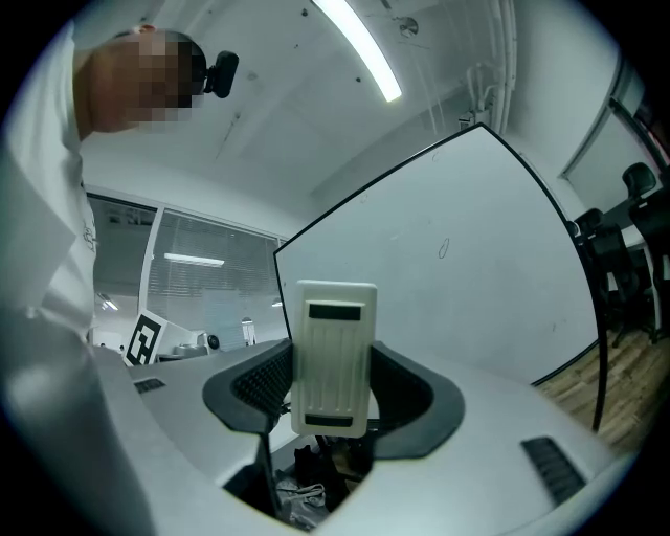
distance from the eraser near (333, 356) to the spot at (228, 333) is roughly 1371 millimeters
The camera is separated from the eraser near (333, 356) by 90 millimeters.
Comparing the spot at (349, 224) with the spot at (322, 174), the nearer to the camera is the spot at (349, 224).
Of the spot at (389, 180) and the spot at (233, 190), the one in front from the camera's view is the spot at (389, 180).
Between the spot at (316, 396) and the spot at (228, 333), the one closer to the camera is the spot at (316, 396).
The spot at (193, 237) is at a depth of 1078 millimeters.
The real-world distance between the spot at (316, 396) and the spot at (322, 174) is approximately 3133 millimeters.
